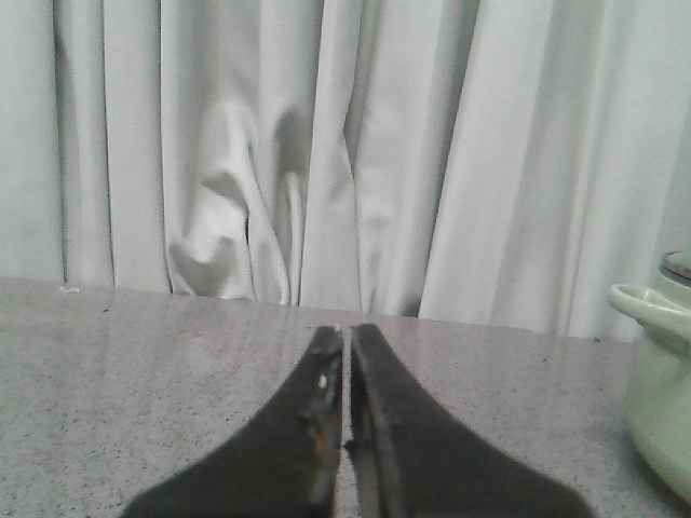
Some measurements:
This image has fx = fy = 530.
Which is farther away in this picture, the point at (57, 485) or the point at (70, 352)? point at (70, 352)
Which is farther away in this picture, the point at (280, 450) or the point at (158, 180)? point at (158, 180)
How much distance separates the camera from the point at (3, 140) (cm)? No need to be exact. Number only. 66
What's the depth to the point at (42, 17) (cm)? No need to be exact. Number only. 63
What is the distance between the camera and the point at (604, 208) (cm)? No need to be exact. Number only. 64
